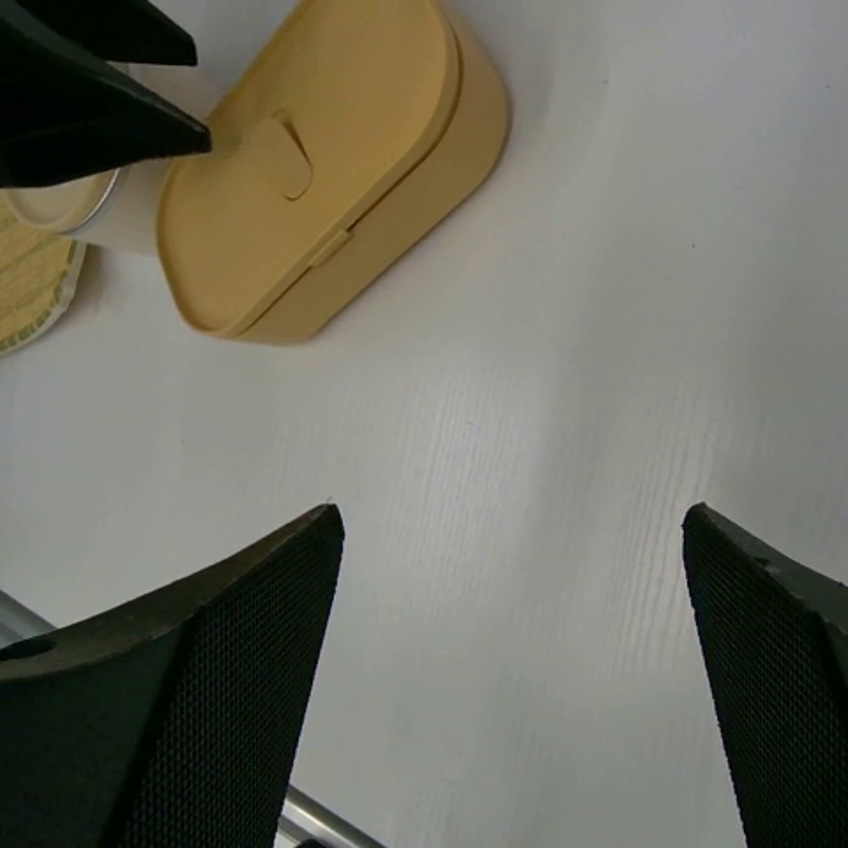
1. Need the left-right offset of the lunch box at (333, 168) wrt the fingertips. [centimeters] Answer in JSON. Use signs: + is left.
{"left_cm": 7.7}
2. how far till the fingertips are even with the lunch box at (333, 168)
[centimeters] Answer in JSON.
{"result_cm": 19.4}
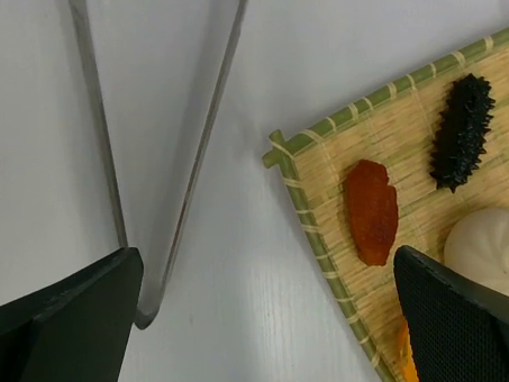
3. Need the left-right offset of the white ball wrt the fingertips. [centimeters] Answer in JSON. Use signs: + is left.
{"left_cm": -13.8}
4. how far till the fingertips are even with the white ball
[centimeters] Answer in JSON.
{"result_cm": 6.5}
